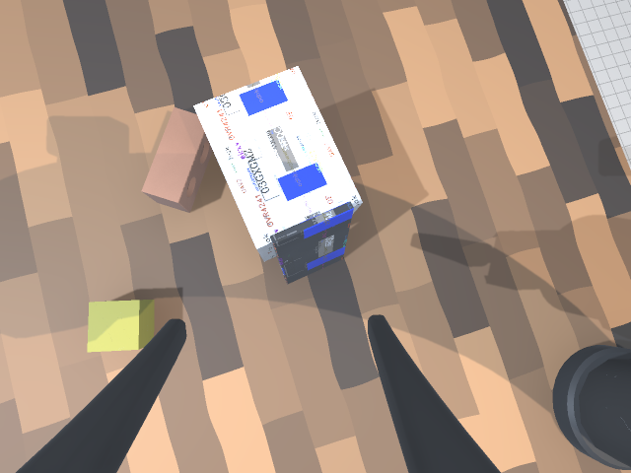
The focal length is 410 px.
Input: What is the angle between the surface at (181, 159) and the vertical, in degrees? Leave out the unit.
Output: 90
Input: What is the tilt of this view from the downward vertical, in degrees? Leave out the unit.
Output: 9
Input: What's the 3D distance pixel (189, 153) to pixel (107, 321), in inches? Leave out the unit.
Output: 5
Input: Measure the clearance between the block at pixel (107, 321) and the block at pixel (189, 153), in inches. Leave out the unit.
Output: 3
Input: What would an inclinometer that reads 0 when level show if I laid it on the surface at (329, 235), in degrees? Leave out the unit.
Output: 78
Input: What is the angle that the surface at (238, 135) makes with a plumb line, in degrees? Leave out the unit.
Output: 90
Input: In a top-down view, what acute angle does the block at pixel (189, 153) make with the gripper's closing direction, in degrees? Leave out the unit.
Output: 72
